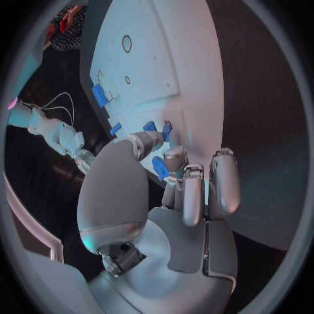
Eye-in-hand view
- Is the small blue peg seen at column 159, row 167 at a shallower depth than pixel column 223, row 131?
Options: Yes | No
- No
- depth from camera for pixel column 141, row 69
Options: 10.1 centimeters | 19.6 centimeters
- 10.1 centimeters
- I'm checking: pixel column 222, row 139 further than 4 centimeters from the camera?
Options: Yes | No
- Yes
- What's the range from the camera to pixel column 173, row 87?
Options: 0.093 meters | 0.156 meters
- 0.093 meters
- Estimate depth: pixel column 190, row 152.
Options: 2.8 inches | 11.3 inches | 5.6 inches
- 5.6 inches
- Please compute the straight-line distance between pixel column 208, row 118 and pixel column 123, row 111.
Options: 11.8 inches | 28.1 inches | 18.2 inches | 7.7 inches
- 7.7 inches
